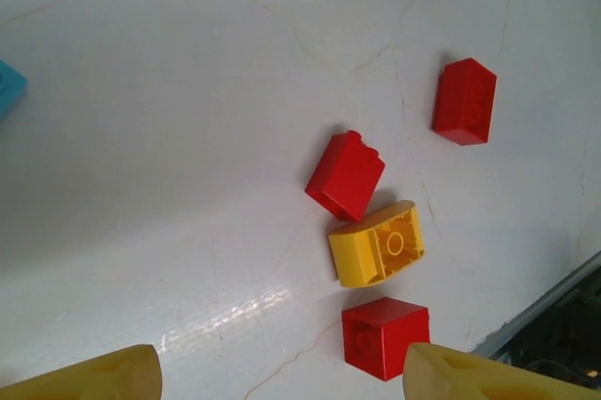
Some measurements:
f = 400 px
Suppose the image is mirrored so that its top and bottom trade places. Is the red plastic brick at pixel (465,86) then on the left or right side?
Right.
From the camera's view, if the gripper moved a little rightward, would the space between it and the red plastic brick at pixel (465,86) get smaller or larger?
Smaller.
